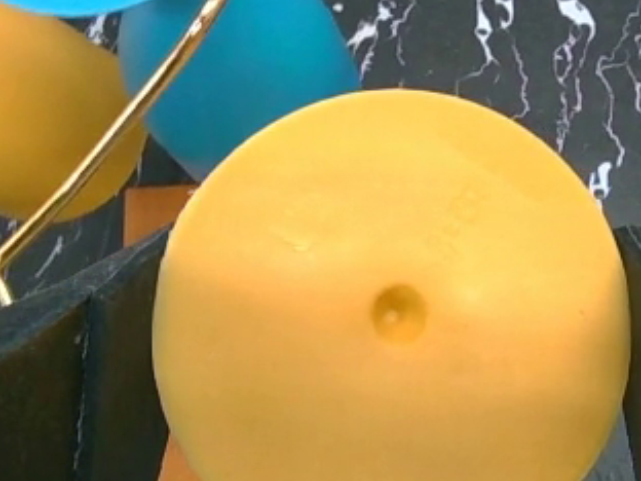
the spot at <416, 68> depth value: 20 inches.
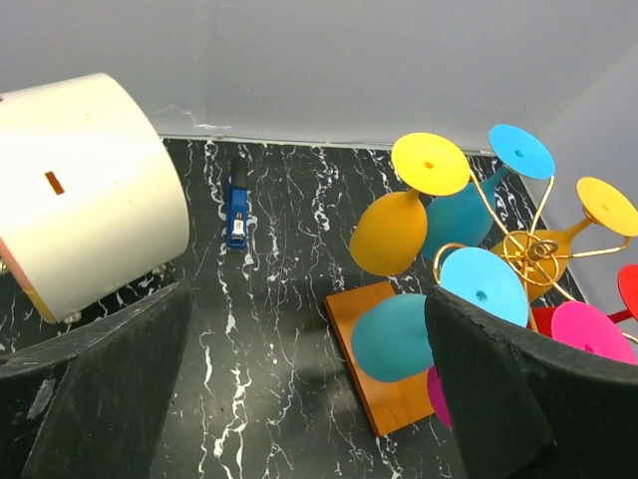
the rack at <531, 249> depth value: 13 inches.
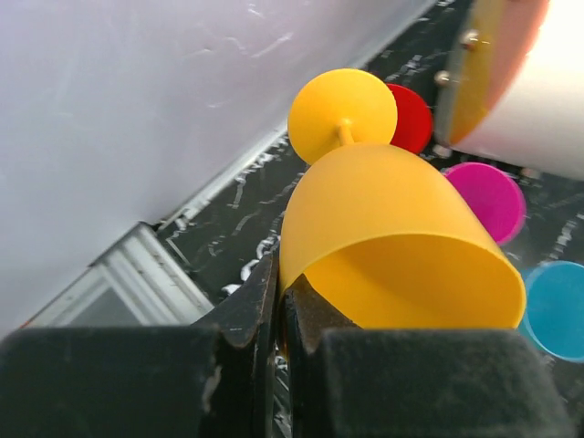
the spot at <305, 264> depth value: 4 inches.
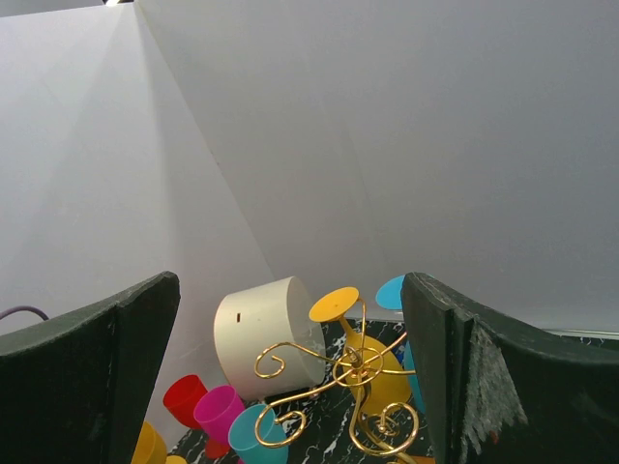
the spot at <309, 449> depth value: 28 inches.
